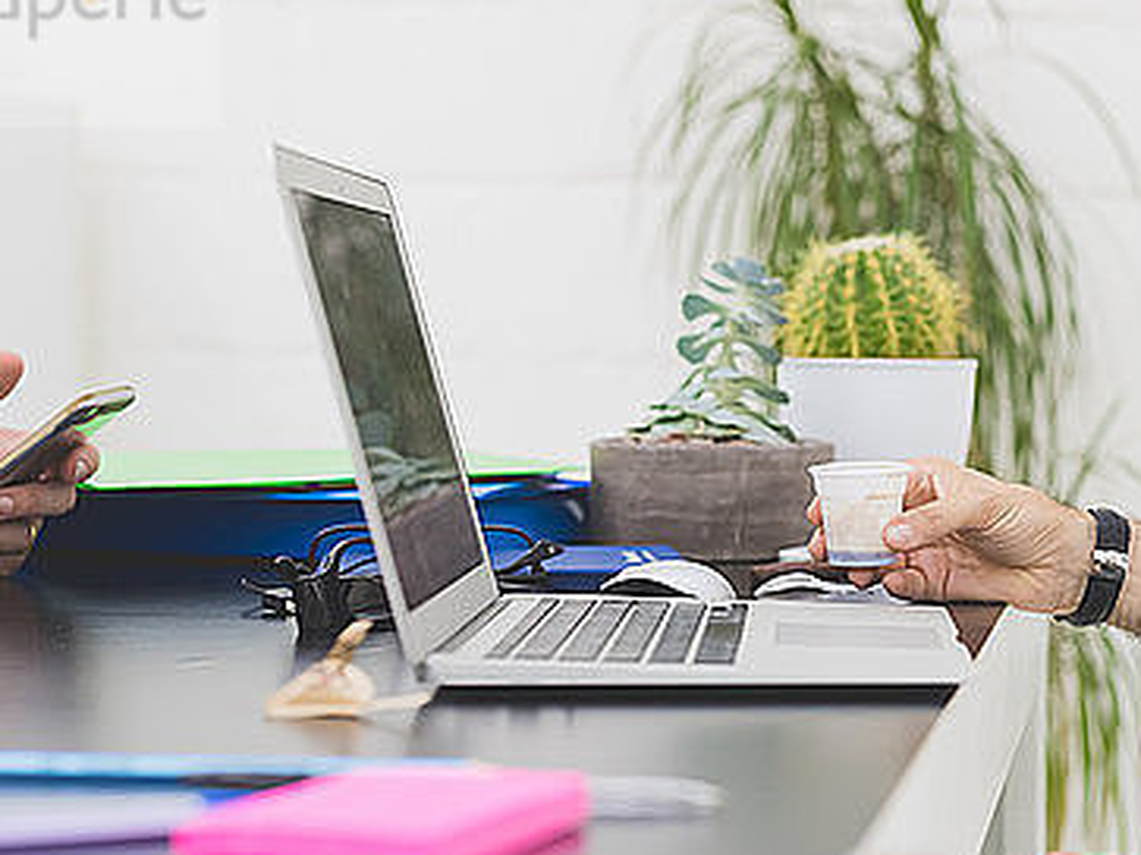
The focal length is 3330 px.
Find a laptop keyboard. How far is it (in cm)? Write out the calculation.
Location: (627, 633)
Opposite edges: (488, 649), (743, 630)
Apparent size = √((743 - 488)² + (649 - 630)²) = 256 px
Actual size ≈ 8.0 cm
Distance = focal length · actual size / apparent size = 3330 · 8.0 / 256 = 104.1 cm
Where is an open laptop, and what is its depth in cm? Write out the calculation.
Location: (451, 532)
Opposite edges: (275, 161), (947, 683)
Apparent size = √((947 - 275)² + (683 - 161)²) = 851 px
Actual size ≈ 26.4 cm
Distance = focal length · actual size / apparent size = 3330 · 26.4 / 851 = 103.3 cm
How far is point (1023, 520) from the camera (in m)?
1.355
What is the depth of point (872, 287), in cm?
147.9
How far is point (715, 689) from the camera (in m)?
0.953
